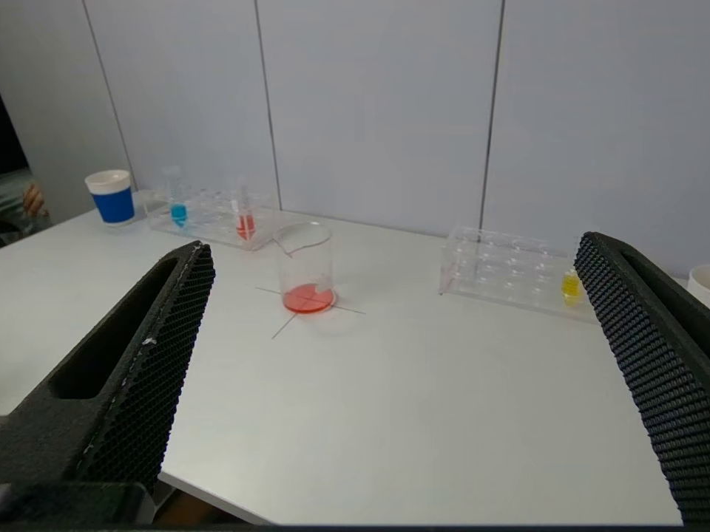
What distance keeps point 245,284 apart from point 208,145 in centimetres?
38.7

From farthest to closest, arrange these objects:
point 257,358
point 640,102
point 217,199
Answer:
point 217,199
point 640,102
point 257,358

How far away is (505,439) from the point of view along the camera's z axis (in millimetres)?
461

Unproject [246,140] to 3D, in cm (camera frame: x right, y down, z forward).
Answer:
(-20.8, -24.2, 92.7)

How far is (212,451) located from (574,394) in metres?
0.376

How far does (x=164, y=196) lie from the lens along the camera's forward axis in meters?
0.954

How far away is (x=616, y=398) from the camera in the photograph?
0.501m

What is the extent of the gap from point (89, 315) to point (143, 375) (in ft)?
2.203

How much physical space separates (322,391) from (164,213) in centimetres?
57.1

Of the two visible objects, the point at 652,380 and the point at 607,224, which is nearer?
the point at 652,380

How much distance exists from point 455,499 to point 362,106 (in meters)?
0.607

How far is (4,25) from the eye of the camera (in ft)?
3.457

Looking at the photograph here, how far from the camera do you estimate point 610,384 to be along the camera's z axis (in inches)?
20.47

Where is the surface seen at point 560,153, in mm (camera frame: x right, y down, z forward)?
(300, -165, 702)

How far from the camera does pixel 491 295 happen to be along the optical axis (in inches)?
26.04

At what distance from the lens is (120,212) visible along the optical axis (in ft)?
3.002

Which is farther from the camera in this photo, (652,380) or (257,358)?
(257,358)

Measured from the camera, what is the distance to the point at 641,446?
448mm

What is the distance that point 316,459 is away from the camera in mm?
448

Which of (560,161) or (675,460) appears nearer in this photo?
(675,460)

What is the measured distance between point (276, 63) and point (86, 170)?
64.7 centimetres

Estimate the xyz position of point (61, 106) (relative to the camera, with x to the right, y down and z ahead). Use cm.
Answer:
(-67.3, -36.7, 110.4)

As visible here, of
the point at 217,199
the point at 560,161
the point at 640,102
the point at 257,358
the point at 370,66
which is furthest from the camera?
the point at 217,199
